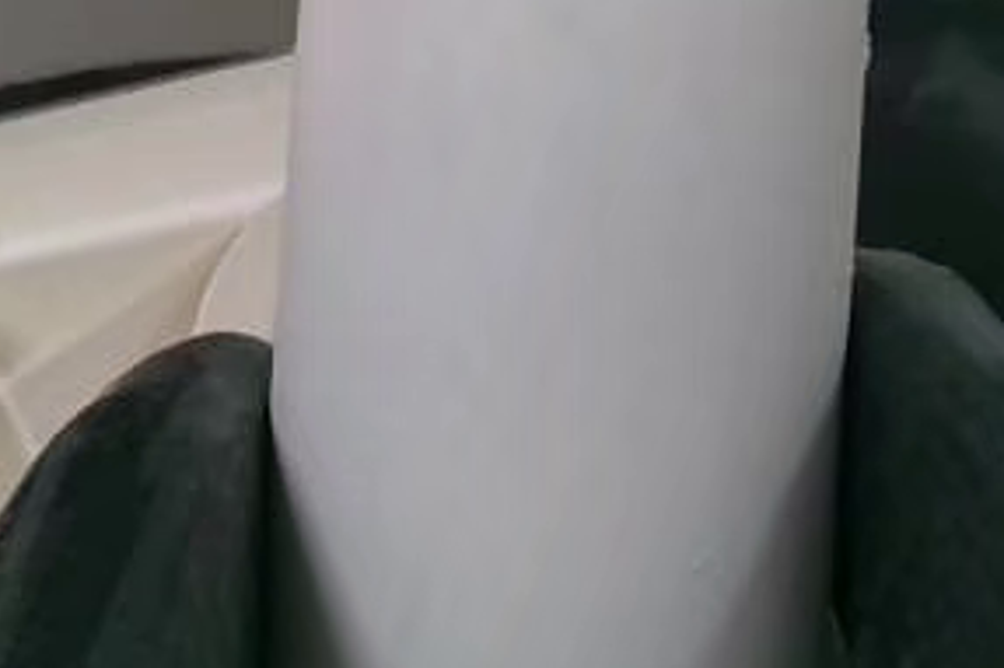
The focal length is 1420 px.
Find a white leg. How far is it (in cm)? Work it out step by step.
Position in the image: (578, 64)
Endpoints: (287, 224), (846, 252)
Span in pixels = sqrt((846 - 287)^2 + (252 - 224)^2) = 560 px
Real span ≈ 3.0 cm
Depth = focal length * real span / span in pixels = 1420 * 3.0 / 560 = 7.6 cm
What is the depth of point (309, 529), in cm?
7.5
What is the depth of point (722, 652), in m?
0.074
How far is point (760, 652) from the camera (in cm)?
7.5
